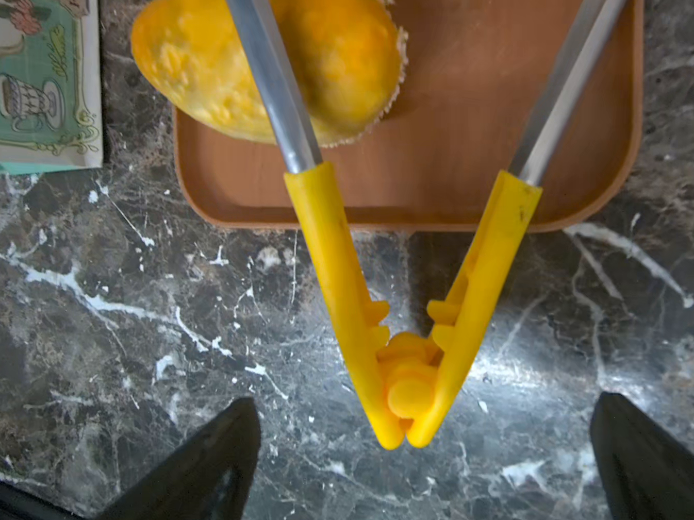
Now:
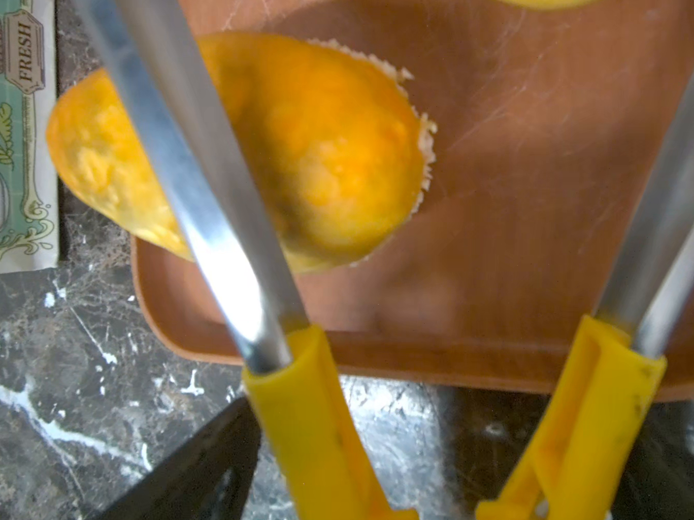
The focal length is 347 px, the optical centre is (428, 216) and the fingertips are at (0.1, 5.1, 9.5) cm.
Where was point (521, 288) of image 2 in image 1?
[467, 170]
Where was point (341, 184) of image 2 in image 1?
[347, 64]
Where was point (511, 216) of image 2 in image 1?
[463, 118]
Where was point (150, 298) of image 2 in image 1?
[188, 181]
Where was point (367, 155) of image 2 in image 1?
[364, 45]
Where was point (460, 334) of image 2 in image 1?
[424, 204]
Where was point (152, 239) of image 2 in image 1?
[205, 119]
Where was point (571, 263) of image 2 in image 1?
[502, 152]
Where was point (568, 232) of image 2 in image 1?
[501, 130]
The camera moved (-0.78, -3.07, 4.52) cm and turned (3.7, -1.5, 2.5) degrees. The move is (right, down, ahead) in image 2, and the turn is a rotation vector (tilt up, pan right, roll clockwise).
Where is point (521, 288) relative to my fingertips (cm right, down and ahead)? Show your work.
In image 1: (467, 170)
Lens distortion: small, but non-square pixels can throw off triangulation
Estimated depth ~ 10.8 cm
Right of the camera = (x - centre x) * depth / focal length = (521 - 428) * 10.8 / 347 = 2.9 cm
Down from the camera = (y - centre y) * depth / focal length = (288 - 216) * 10.8 / 347 = 2.2 cm
From the fingertips = (right, down, depth) - fingertips = (2.9, 2.2, 10.8) - (0.1, 5.1, 9.5) = (2.8, -2.9, 1.3) cm
Would closing now pinch that exact spot? no
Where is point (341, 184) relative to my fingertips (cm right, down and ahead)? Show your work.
In image 1: (347, 64)
Lens distortion: small, but non-square pixels can throw off triangulation
Estimated depth ~ 7.6 cm
Right of the camera = (x - centre x) * depth / focal length = (341 - 428) * 7.6 / 347 = -1.9 cm
Down from the camera = (y - centre y) * depth / focal length = (184 - 216) * 7.6 / 347 = -0.7 cm
From the fingertips = (right, down, depth) - fingertips = (-1.9, -0.7, 7.6) - (0.1, 5.1, 9.5) = (-2.0, -5.8, -1.9) cm
Would closing now pinch that exact spot? no
